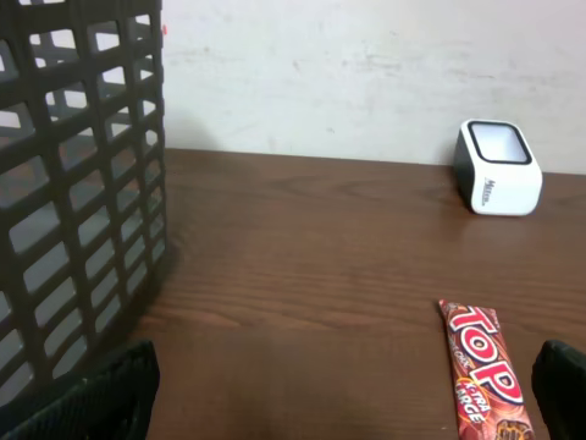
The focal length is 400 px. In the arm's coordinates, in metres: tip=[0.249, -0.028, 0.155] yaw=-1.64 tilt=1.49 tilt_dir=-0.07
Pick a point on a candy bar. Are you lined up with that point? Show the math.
Candy bar: pixel (493, 419)
Spot straight below the gripper: below the image
Error right in the image ≈ 0.110 m
Error up in the image ≈ 0.086 m
Image right, in the arm's axes = (cos(yaw), sin(yaw)) = (cos(-1.64), sin(-1.64)) = (-0.069, -0.998)
Image up, in the arm's axes = (-sin(yaw), cos(yaw)) = (0.998, -0.069)
Move = error right × image right + error up × image up = 0.110 × (-0.069, -0.998) + 0.086 × (0.998, -0.069) = (0.078, -0.116) m
New position = tip + move = (0.249, -0.028) + (0.078, -0.116) = (0.327, -0.144) m
Length of the move = √(0.078² + (-0.116)²) = 0.140 m
Lined up (within 0.02 m)? 0.140 ≥ 0.02, so no
